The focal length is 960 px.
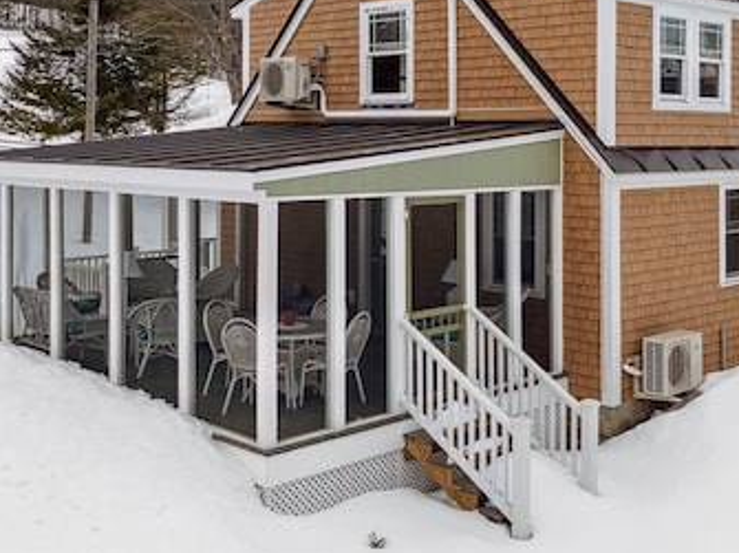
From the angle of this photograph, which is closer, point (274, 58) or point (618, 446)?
point (618, 446)

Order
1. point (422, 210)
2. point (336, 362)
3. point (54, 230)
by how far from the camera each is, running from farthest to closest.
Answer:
point (422, 210)
point (54, 230)
point (336, 362)

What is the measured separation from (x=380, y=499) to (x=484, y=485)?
3.20ft

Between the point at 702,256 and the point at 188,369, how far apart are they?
22.0 feet

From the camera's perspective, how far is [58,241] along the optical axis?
10761mm

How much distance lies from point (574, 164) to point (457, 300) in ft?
7.22

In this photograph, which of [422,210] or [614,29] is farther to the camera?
[422,210]

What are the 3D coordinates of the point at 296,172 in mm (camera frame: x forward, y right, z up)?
(8349, -631, 904)

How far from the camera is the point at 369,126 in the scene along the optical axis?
12.6 meters

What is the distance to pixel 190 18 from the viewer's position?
1050 inches

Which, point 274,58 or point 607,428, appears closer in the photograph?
point 607,428

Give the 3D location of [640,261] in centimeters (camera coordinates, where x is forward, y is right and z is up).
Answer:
(1117, 321, 18)

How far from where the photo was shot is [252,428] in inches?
350

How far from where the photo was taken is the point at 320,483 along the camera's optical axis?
28.6 feet

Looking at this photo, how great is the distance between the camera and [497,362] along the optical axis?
10.7 metres

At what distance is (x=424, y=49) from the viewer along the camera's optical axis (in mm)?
12635

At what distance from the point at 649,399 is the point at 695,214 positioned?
7.90ft

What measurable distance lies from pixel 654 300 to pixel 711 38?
3.74 meters

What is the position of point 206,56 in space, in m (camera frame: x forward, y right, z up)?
(28.90, -4.93, 6.67)

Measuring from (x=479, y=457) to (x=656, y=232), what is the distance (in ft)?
13.1

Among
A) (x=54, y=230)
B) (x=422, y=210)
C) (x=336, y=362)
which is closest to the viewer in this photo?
(x=336, y=362)

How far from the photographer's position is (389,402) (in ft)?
30.9

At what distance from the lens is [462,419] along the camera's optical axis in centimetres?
915
